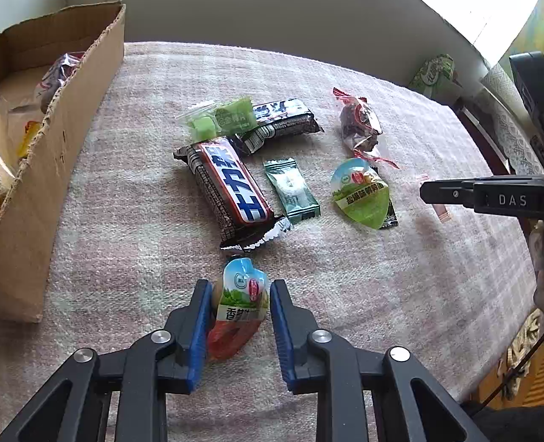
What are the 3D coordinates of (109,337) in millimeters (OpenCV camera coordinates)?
(-75, 56, 97)

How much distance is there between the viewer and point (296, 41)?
605 mm

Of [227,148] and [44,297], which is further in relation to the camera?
[227,148]

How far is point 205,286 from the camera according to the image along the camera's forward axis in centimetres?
10.5

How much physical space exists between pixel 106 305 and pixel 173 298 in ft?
0.114

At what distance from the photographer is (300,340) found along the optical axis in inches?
3.09

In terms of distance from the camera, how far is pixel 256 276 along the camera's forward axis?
11.3 cm

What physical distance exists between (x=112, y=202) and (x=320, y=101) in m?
0.215

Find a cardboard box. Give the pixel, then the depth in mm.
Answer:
(56, 176), 96 mm

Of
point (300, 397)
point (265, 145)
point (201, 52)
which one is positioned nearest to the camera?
point (300, 397)

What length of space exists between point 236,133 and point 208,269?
0.094 meters

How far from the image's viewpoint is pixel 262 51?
268 mm

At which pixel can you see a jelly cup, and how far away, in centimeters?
(239,308), 10.1 centimeters

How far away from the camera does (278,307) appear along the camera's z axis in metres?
0.098

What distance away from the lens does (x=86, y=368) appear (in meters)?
0.052

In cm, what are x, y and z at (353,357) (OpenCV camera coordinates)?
(2.6, 4.1, 6.9)

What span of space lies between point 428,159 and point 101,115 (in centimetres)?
34.1

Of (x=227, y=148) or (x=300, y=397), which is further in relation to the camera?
(x=227, y=148)

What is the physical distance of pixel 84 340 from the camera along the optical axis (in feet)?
0.299
